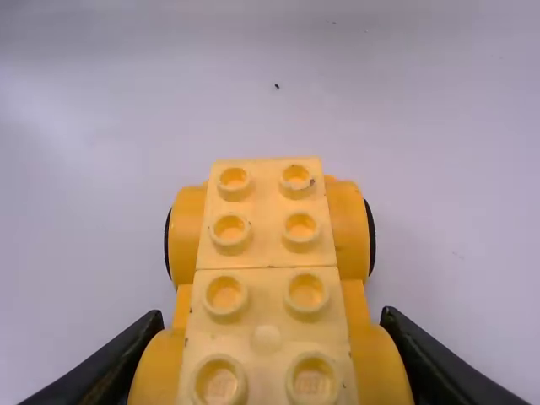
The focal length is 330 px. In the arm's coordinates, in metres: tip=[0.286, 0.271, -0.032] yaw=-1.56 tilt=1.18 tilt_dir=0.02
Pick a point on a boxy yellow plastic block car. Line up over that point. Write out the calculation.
Boxy yellow plastic block car: pixel (267, 291)
Going straight down, the gripper lands at: (273, 327)
Offset right in the picture ≈ 0.000 m
Offset up in the picture ≈ -0.004 m
Picture right, in the arm's axes = (cos(yaw), sin(yaw)) = (cos(-1.56), sin(-1.56)) = (0.011, -1.000)
Picture up, in the arm's axes = (-sin(yaw), cos(yaw)) = (1.000, 0.011)
Move = offset right × picture right + offset up × picture up = 0.000 × (0.011, -1.000) + (-0.004) × (1.000, 0.011) = (-0.004, 0.000) m
Target = tip + move = (0.286, 0.271) + (-0.004, 0.000) = (0.282, 0.271) m
Length of the move = √((-0.004)² + 0.000²) = 0.004 m
Lined up before the move (within 0.02 m)? 0.004 < 0.02, so yes
